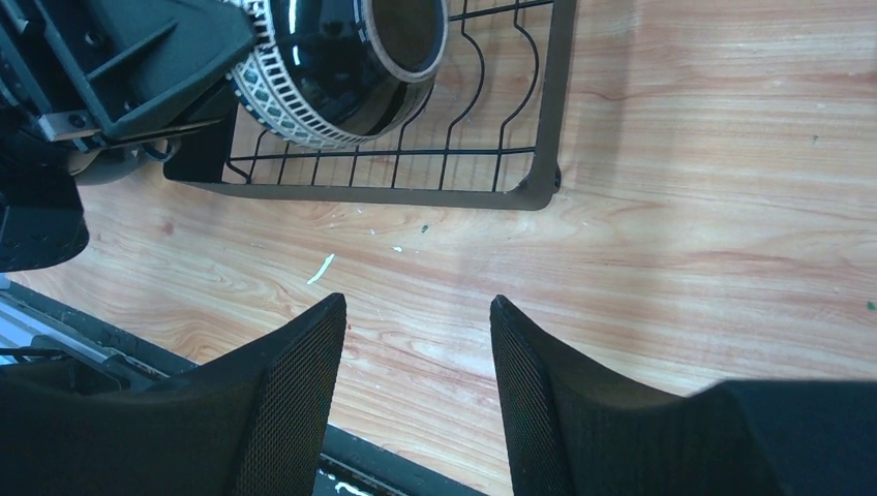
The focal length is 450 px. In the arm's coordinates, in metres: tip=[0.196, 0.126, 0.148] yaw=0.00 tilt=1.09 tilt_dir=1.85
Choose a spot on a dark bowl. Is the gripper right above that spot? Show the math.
Dark bowl: at (333, 80)
Where the gripper would land: (530, 310)
Error right in the image ≈ -0.033 m
Error up in the image ≈ 0.085 m
Image right, in the arm's axes = (cos(yaw), sin(yaw)) = (cos(0.00), sin(0.00)) = (1.000, 0.000)
Image up, in the arm's axes = (-sin(yaw), cos(yaw)) = (0.000, 1.000)
Move = error right * image right + error up * image up = -0.033 * (1.000, 0.000) + 0.085 * (0.000, 1.000) = (-0.033, 0.085) m
New position = tip + move = (0.196, 0.126) + (-0.033, 0.085) = (0.163, 0.211) m
Length of the move = sqrt((-0.033)^2 + 0.085^2) = 0.091 m
Lined up (within 0.02 m)? 0.091 >= 0.02, so no
